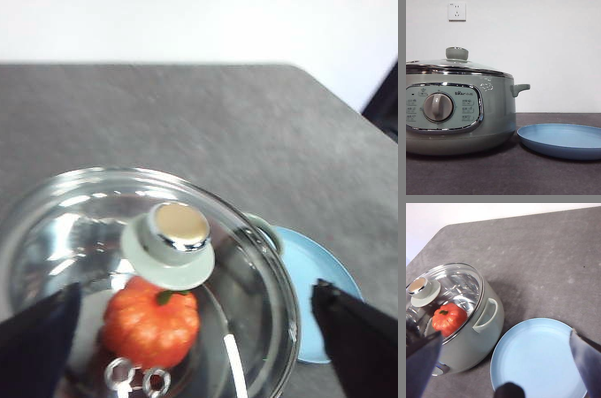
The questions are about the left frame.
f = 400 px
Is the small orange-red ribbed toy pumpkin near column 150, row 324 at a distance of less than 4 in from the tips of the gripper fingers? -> Nope.
